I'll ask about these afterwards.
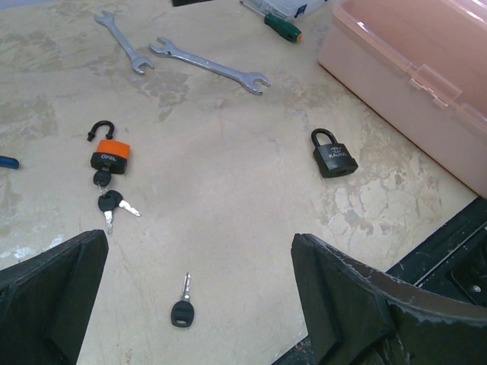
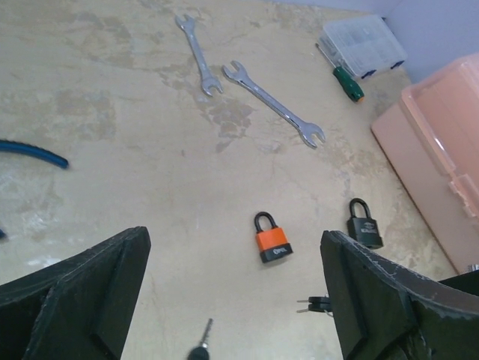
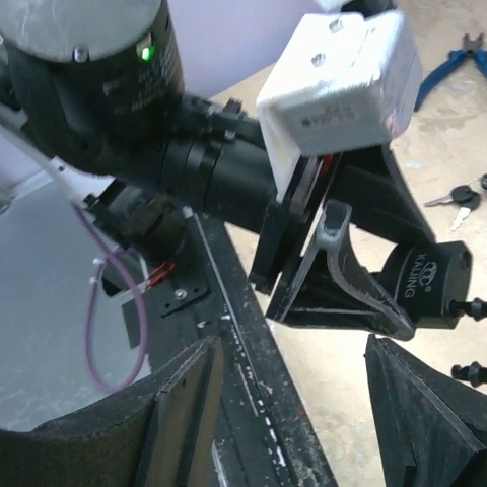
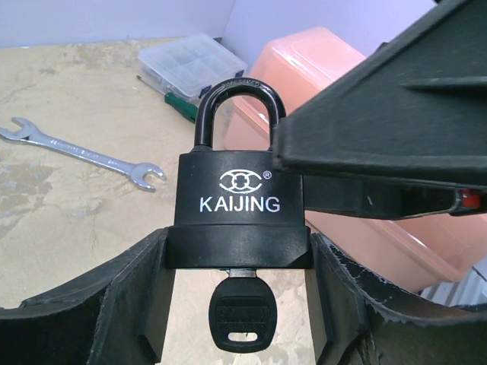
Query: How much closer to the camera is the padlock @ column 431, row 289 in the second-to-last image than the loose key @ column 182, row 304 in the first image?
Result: 0.129 m
